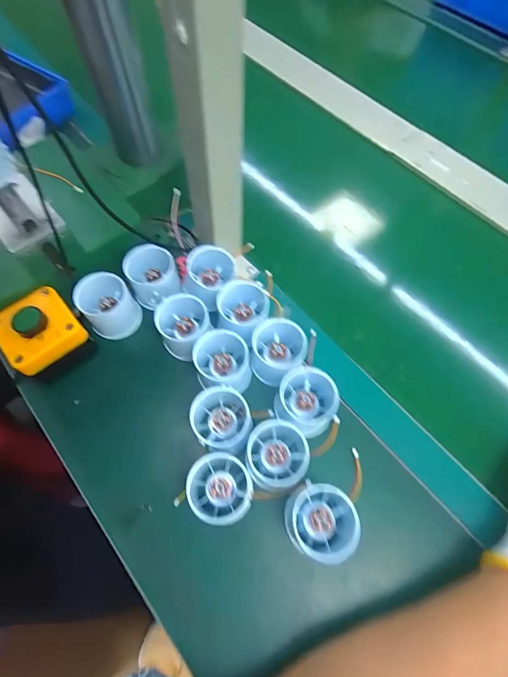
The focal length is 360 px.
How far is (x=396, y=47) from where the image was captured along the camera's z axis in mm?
848

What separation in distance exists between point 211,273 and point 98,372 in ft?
0.523

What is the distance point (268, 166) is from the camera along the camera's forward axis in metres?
0.836

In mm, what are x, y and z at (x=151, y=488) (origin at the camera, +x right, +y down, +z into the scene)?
(-101, 147, 353)

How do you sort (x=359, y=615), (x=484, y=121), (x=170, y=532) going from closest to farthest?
(x=359, y=615)
(x=170, y=532)
(x=484, y=121)

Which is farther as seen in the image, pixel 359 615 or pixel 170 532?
pixel 170 532

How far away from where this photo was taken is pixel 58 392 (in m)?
0.368

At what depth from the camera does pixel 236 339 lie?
1.156ft

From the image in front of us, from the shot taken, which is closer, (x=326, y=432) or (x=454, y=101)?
(x=326, y=432)

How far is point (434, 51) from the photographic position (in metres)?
0.779

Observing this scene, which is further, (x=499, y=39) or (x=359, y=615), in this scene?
(x=499, y=39)

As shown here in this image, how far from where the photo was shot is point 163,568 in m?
0.326

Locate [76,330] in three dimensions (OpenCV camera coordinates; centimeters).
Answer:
(-17.1, -0.7, 34.6)

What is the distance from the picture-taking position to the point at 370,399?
413 mm

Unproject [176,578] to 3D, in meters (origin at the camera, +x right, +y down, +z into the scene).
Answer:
(-0.070, 0.216, 0.323)

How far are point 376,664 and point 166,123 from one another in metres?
0.533

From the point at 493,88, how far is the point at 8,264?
3.164 ft

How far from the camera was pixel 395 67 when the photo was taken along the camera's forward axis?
88.1cm

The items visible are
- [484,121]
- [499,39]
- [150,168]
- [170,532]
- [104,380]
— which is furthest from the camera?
[484,121]

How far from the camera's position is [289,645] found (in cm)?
29.3

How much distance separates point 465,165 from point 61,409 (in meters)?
0.651

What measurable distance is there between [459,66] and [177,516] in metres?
1.000

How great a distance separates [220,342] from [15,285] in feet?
0.687
